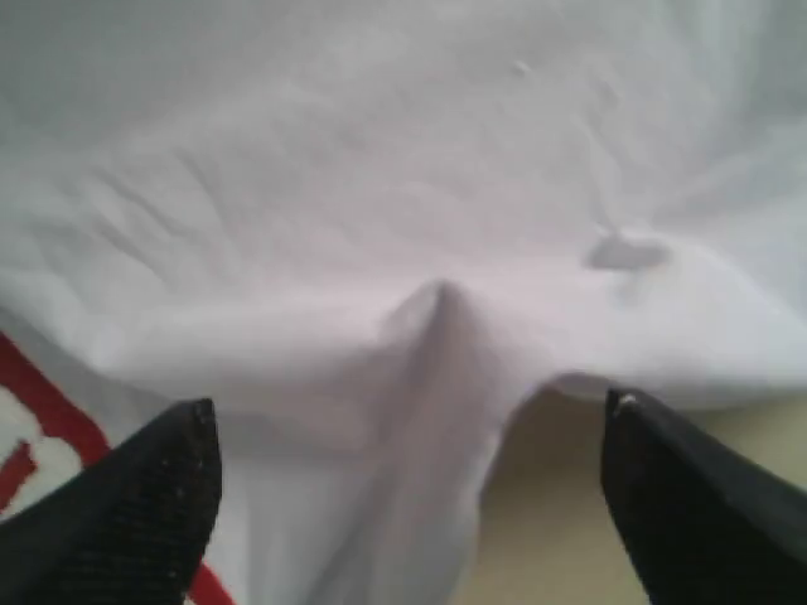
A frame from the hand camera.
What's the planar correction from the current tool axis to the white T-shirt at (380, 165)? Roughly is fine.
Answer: Left 1cm, up 4cm.
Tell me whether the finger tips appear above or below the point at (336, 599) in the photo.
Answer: Above.
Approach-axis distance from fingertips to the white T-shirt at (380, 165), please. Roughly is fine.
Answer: 9cm.
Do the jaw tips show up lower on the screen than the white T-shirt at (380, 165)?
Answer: Yes.
